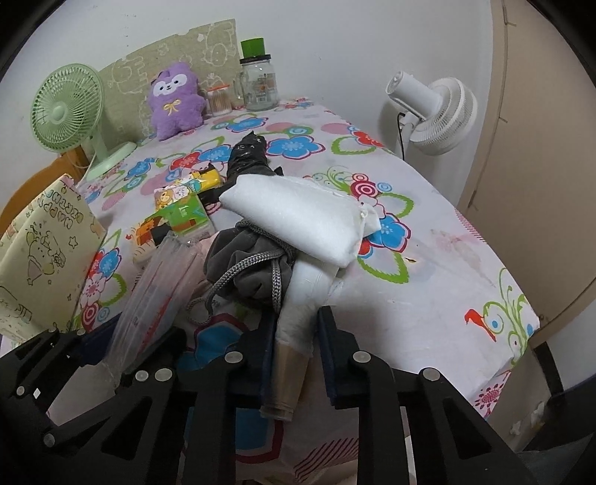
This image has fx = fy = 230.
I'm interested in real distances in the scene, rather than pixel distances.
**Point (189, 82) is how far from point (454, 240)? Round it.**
0.60 m.

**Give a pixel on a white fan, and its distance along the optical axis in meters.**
(436, 112), 0.47 m

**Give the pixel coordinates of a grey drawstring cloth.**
(253, 261)

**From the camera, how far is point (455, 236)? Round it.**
0.16 m.

